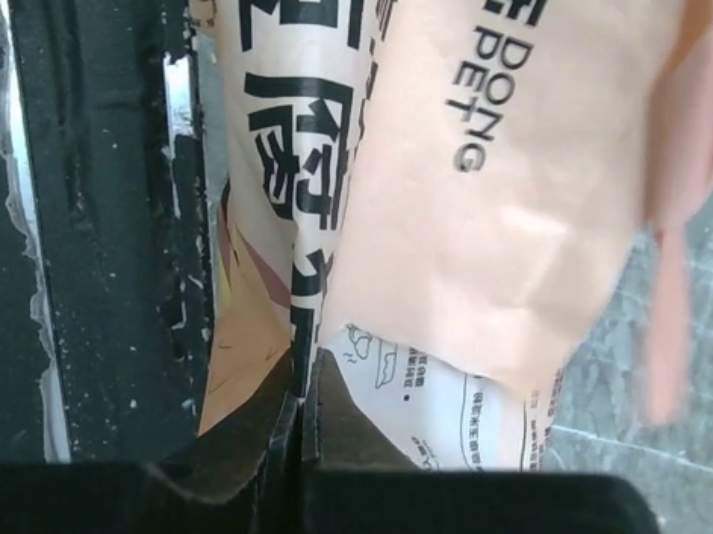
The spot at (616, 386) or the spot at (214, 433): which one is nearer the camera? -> The spot at (214, 433) is the nearer one.
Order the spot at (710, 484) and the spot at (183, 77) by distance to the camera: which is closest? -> The spot at (183, 77) is closer to the camera.
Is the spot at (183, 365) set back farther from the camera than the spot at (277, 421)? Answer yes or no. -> Yes.
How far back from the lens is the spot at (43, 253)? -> Estimated at 8.6in.
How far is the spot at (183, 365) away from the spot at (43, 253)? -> 2.8in
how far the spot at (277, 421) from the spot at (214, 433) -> Close to 0.4in.
